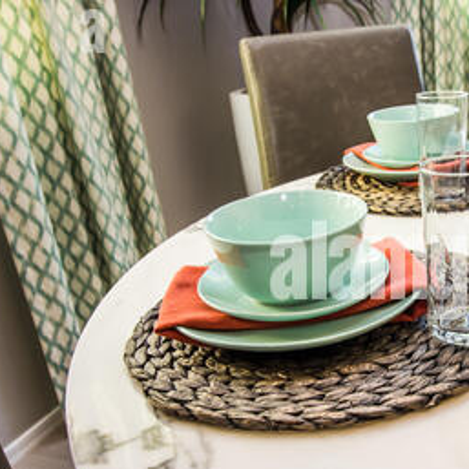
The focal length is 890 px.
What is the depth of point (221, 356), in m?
0.828
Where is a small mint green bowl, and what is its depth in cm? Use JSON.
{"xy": [287, 243], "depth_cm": 78.5}
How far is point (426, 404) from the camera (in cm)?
73.9
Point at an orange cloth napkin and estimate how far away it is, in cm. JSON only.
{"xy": [218, 320], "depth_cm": 83.5}
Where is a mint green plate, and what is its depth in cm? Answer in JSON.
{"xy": [302, 331], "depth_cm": 83.0}
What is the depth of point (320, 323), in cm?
83.7
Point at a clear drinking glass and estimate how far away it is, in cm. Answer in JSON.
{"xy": [464, 245], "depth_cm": 87.1}
